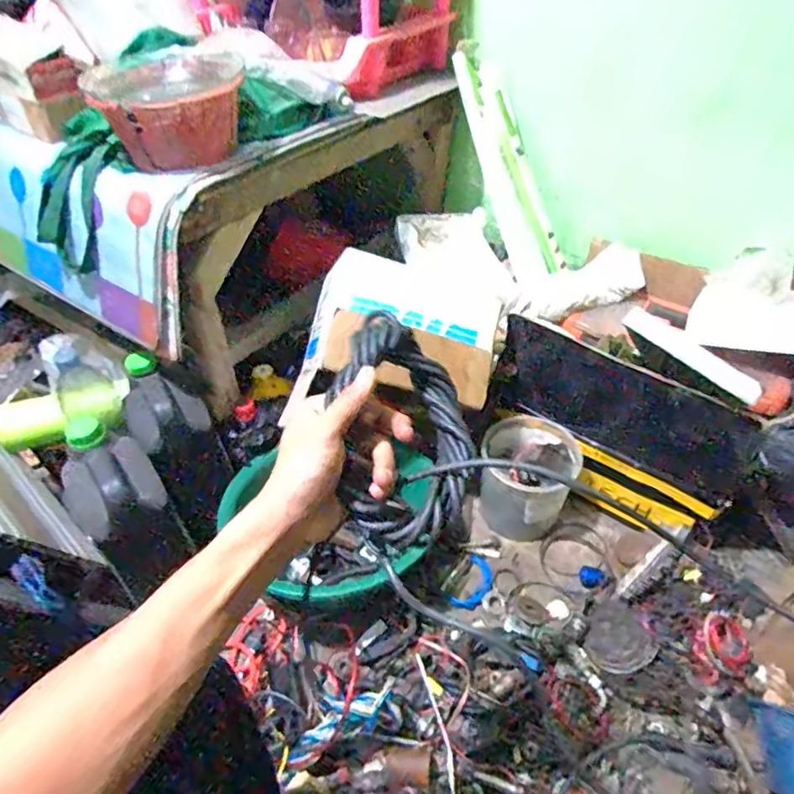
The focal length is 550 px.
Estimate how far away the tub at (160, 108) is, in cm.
76.1
